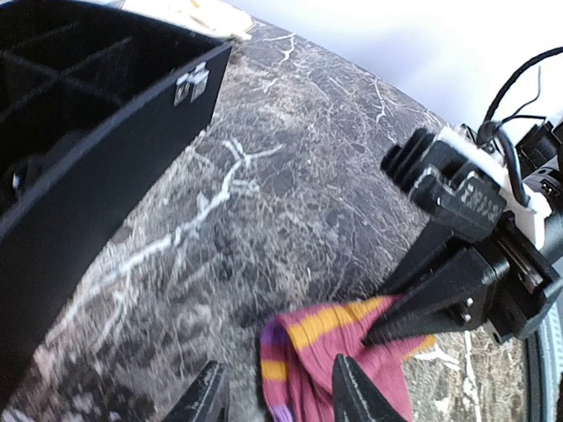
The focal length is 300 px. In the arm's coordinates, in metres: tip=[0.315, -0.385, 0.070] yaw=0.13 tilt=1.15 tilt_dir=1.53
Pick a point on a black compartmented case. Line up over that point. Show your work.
Black compartmented case: at (135, 75)
Going straight down, the gripper lands at: (241, 389)
Offset right in the image ≈ -0.114 m
Offset up in the image ≈ 0.208 m
Image right, in the arm's axes = (cos(yaw), sin(yaw)) = (cos(0.13), sin(0.13)) = (0.992, 0.130)
Image up, in the arm's axes = (-sin(yaw), cos(yaw)) = (-0.130, 0.992)
Move = offset right × image right + offset up × image up = -0.114 × (0.992, 0.130) + 0.208 × (-0.130, 0.992) = (-0.140, 0.192) m
Goal = tip + move = (0.315, -0.385) + (-0.140, 0.192) = (0.175, -0.193) m
Distance to move = √((-0.140)² + 0.192²) = 0.238 m
Already lined up (within 0.02 m)? 0.238 ≥ 0.02, so no
